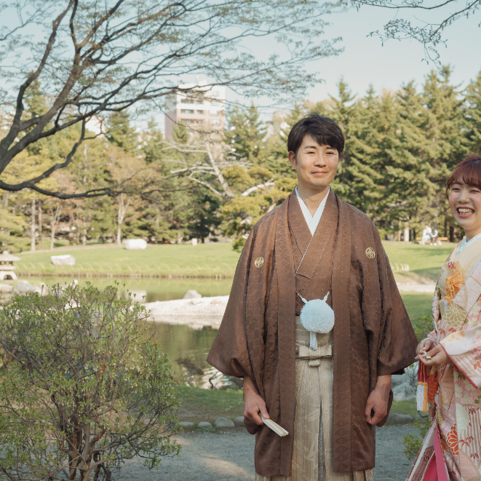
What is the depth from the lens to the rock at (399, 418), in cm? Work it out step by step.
Opposite edges: (386, 419), (413, 419)
Actual size across the line of sight ≈ 27.3 cm
Apparent size = 413 - 386 = 27 px
Focal length ≈ 560 px
Depth = focal length * actual size / apparent size = 560 * 27.3 / 27 = 566.2 cm
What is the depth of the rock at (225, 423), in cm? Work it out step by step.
Opposite edges: (213, 423), (234, 423)
Actual size across the line of sight ≈ 19.6 cm
Apparent size = 234 - 213 = 21 px
Depth = focal length * actual size / apparent size = 560 * 19.6 / 21 = 522.7 cm
